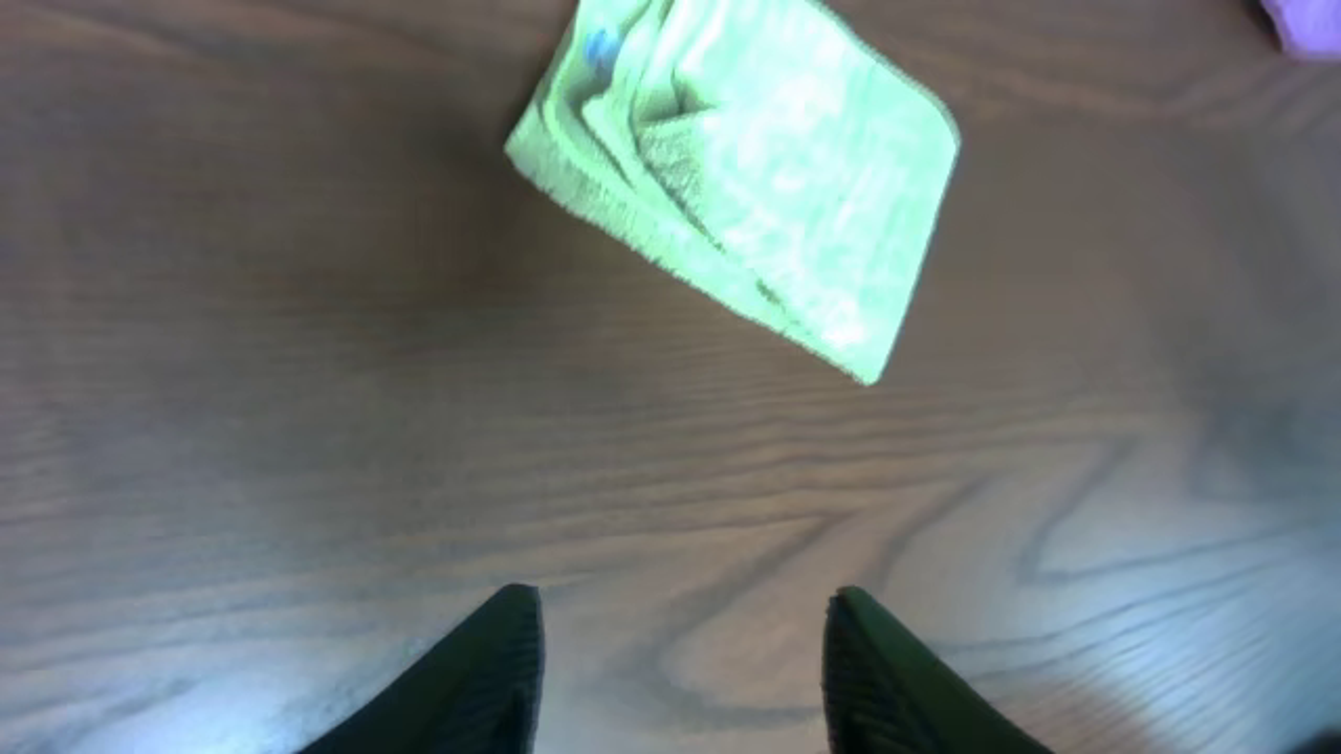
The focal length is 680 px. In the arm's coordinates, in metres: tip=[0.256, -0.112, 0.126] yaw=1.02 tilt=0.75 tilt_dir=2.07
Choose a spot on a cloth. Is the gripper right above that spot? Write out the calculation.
Cloth: at (765, 210)
Where the gripper would land: (492, 548)
Error right in the image ≈ 0.082 m
Error up in the image ≈ 0.117 m
Image right, in the arm's axes = (cos(yaw), sin(yaw)) = (cos(1.02), sin(1.02)) = (0.523, 0.852)
Image up, in the arm's axes = (-sin(yaw), cos(yaw)) = (-0.852, 0.523)
Move = error right * image right + error up * image up = 0.082 * (0.523, 0.852) + 0.117 * (-0.852, 0.523) = (-0.057, 0.131) m
New position = tip + move = (0.256, -0.112) + (-0.057, 0.131) = (0.199, 0.019) m
Distance to move = sqrt((-0.057)^2 + 0.131^2) = 0.143 m
Lined up (within 0.02 m)? 0.143 >= 0.02, so no
